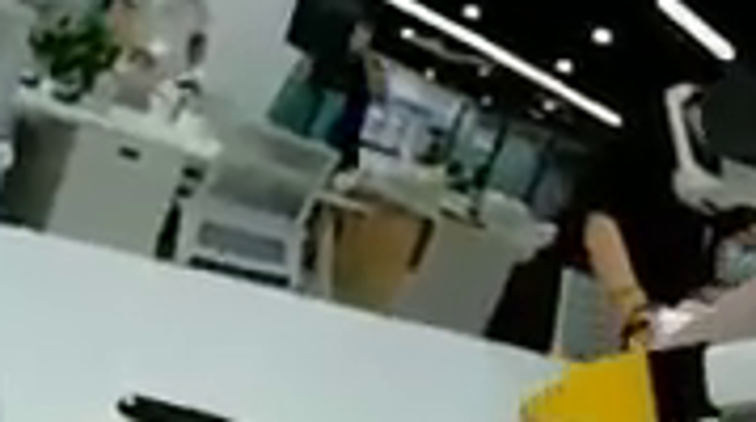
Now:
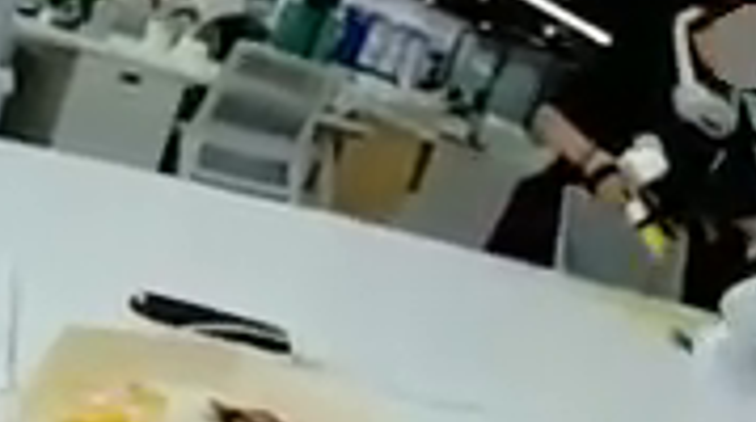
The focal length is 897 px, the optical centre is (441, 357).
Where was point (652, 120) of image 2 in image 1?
[647, 206]
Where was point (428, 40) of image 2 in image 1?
[429, 115]
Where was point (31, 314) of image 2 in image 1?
[16, 420]
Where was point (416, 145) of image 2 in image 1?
[416, 223]
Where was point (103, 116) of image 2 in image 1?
[101, 193]
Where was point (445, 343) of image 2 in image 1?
out of view
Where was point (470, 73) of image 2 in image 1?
[471, 149]
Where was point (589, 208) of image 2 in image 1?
[586, 293]
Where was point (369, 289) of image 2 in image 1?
[363, 384]
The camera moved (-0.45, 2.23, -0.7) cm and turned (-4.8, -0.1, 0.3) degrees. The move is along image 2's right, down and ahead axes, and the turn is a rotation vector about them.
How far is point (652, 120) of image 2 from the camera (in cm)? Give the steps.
Match in image 1: (647, 206)
Lens distortion: too large to triangulate
Depth ≈ 157.9 cm
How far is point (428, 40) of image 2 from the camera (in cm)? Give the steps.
Match in image 1: (429, 115)
Lens distortion: too large to triangulate
Depth ≈ 536.9 cm
